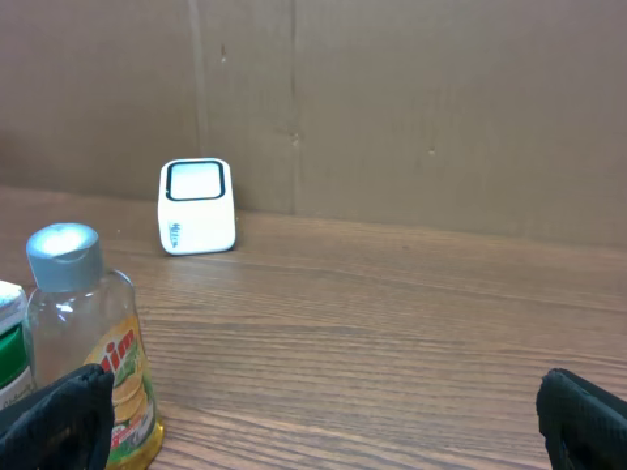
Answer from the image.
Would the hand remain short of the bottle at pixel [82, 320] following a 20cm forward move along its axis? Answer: No.
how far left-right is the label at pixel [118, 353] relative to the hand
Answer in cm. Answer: Left 11.9cm.
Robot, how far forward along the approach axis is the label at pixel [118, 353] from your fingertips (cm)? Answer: 10.9cm.
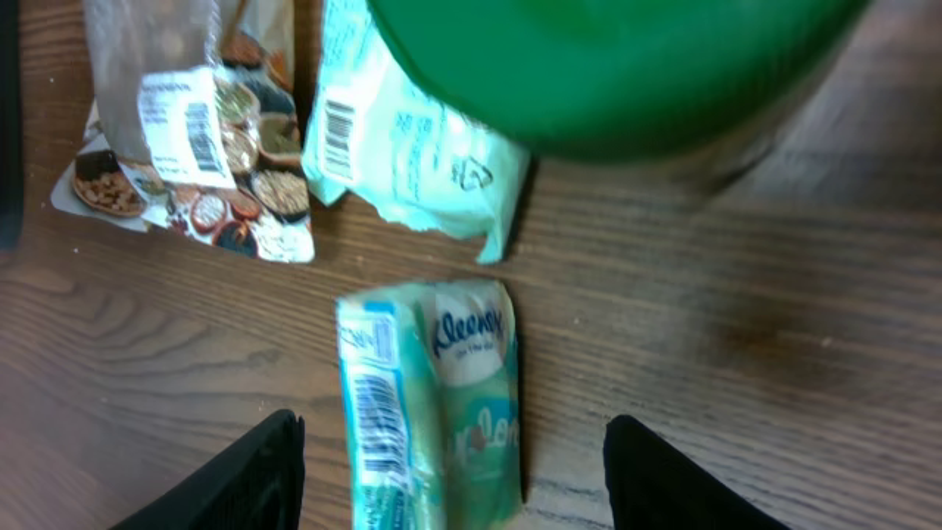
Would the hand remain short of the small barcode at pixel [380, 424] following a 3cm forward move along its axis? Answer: No.
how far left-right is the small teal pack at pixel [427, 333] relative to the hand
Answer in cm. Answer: Left 0.9cm.
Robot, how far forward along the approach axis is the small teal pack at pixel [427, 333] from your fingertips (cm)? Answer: 2.4cm.
